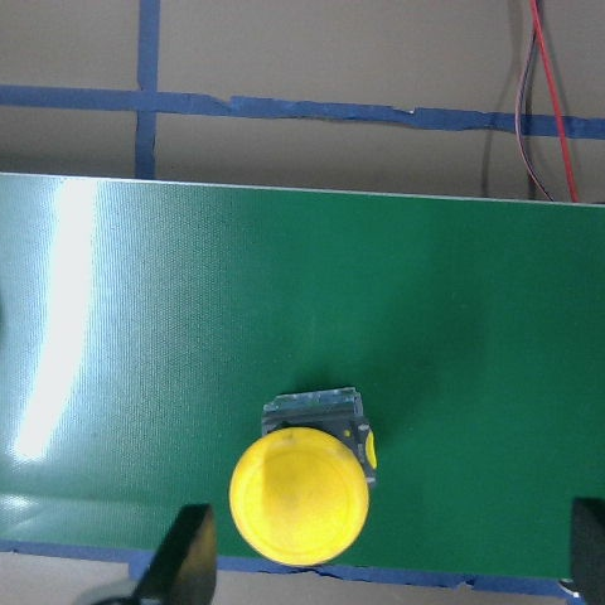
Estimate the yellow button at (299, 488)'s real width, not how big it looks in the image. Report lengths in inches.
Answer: Approx. 1.6 in
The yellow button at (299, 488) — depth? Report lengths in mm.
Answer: Approx. 166 mm
